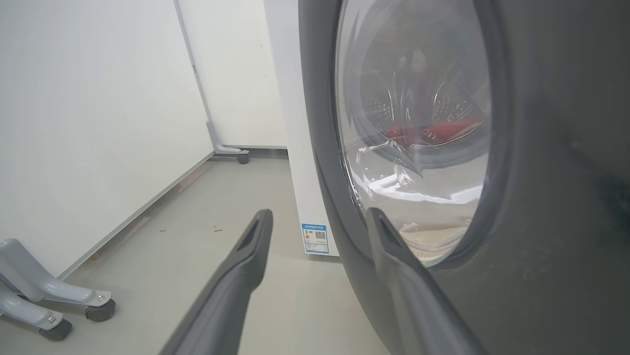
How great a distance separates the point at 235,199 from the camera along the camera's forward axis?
91.4 centimetres

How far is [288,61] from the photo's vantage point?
40.3 centimetres

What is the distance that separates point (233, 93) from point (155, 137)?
1.210 feet

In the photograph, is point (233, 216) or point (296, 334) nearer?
point (296, 334)

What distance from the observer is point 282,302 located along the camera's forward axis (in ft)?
1.80

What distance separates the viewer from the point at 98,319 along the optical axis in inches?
21.38

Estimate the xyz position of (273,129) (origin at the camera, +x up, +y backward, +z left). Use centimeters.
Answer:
(19.7, -113.8, 18.8)

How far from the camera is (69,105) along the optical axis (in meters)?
0.66

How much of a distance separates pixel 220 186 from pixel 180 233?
26.8 centimetres

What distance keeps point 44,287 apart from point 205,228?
404mm

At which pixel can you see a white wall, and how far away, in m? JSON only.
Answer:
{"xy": [88, 98], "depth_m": 0.699}

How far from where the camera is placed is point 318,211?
1.847ft

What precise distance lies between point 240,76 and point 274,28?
721mm

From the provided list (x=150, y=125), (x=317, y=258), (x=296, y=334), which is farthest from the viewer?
(x=150, y=125)

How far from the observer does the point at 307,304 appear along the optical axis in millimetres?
539

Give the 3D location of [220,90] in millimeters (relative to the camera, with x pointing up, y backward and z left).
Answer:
(367, -1095, 423)

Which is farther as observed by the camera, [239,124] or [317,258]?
[239,124]

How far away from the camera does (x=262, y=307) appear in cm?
54.1
